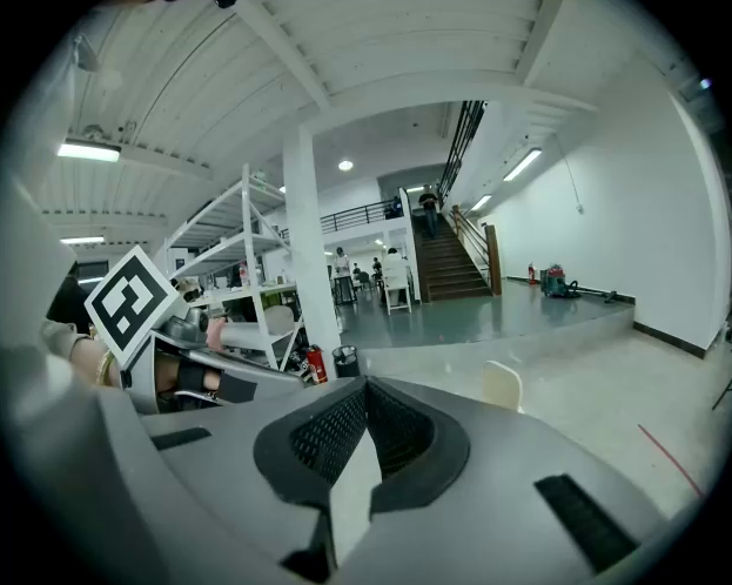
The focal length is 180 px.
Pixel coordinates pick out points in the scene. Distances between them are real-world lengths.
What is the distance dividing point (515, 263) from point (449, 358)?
13.241 ft

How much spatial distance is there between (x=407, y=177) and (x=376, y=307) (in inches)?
241.90

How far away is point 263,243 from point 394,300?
2.220 meters

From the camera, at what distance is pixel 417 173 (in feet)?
21.145

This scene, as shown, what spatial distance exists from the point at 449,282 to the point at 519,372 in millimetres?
2471

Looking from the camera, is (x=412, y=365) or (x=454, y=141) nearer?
(x=412, y=365)

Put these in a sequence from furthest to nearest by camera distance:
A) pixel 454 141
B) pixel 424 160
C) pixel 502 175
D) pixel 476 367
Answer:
pixel 424 160, pixel 454 141, pixel 502 175, pixel 476 367

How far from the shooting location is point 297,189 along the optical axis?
1.427 m

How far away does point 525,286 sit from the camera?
304.6cm

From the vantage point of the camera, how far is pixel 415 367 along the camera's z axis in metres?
1.529

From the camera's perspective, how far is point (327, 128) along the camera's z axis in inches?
56.99

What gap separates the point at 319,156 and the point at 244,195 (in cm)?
642.9

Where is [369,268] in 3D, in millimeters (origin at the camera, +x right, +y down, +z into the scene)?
(145, -1007, 7340)

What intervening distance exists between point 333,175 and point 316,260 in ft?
22.740

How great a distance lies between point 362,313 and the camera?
10.558ft

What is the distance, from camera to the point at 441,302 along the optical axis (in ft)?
9.817

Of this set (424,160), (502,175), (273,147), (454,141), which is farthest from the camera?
(424,160)

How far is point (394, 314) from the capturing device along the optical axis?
2.780 metres

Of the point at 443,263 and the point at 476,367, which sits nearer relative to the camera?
the point at 476,367

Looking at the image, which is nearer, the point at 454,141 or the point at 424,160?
the point at 454,141

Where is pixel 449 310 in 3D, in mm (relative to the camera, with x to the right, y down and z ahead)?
(1218, 268, 2439)

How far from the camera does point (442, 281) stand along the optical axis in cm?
349.9

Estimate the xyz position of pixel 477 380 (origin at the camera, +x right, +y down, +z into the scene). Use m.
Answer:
(0.921, 0.728, 1.236)
